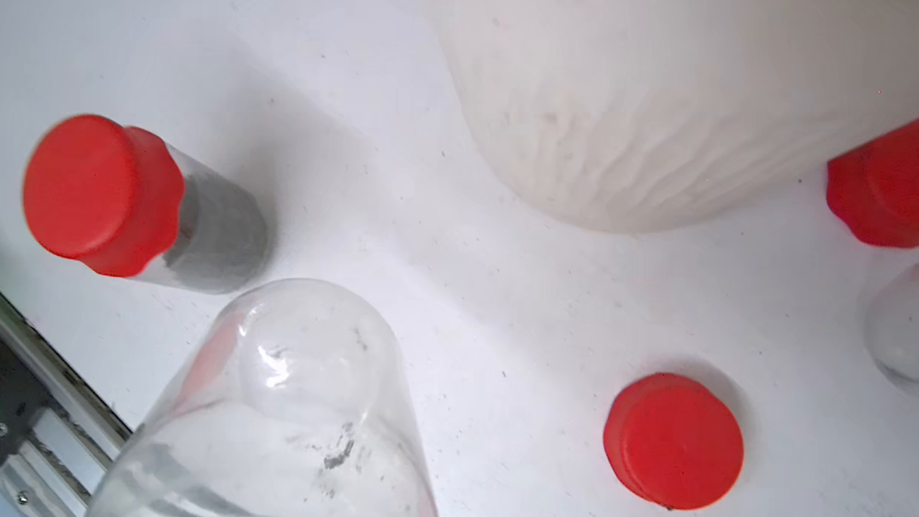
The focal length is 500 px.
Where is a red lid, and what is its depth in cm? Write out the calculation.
Position in the image: (103, 184)
Opposite edges: (84, 263), (124, 128)
Size in pixels = sqrt((124 - 84)^2 + (263 - 128)^2) = 141 px
Physical size ≈ 6.2 cm
Distance from the camera = focal length * physical size / size in pixels = 500 * 6.2 / 141 = 22.0 cm
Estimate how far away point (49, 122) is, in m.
0.394
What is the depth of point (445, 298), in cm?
33.1
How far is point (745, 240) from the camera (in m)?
0.301
